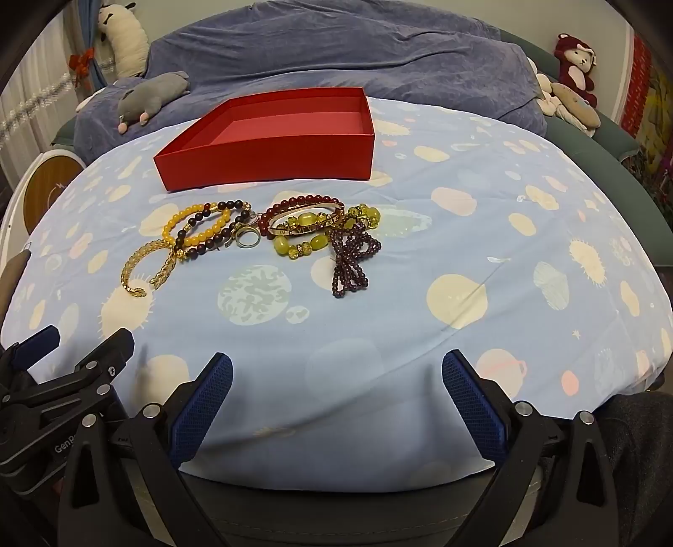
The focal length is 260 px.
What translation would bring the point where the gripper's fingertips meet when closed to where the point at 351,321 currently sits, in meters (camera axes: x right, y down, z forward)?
(0.007, -0.014, 0.026)

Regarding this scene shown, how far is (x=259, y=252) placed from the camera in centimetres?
19.0

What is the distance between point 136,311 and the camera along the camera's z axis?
15.9 centimetres

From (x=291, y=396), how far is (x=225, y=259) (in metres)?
0.116

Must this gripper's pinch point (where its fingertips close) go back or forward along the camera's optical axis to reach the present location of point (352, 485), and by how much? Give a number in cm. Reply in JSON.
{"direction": "back", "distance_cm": 2.9}

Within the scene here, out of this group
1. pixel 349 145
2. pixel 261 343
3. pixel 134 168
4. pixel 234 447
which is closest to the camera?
pixel 234 447

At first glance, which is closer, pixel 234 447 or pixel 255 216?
pixel 234 447

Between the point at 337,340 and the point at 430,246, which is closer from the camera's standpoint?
the point at 337,340

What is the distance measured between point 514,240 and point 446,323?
0.402 ft

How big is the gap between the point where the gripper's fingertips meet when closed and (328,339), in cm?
2.0

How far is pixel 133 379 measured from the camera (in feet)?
0.416

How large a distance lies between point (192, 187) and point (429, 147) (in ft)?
0.989

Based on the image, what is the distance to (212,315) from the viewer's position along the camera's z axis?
157 millimetres

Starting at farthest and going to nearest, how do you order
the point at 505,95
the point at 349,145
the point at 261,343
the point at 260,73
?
the point at 260,73, the point at 505,95, the point at 349,145, the point at 261,343

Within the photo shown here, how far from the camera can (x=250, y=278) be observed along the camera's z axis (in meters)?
0.175

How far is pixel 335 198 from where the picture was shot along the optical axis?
219 millimetres

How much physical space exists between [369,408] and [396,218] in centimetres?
15.0

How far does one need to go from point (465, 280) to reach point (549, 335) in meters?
0.080

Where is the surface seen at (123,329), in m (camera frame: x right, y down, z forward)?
(-0.129, 0.028, 0.116)

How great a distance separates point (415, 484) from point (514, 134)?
61.4 centimetres

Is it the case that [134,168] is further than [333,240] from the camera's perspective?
Yes

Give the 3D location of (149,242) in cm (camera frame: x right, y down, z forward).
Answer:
(-18.1, -3.9, 20.1)

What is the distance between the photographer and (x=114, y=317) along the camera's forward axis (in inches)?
6.10

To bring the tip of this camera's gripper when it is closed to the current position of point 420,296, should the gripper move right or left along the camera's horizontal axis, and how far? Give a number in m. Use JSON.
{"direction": "right", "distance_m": 0.053}

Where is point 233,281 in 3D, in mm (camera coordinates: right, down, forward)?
(-74, -1, 174)

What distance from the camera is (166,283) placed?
0.174 meters

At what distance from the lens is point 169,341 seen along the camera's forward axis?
5.73 inches
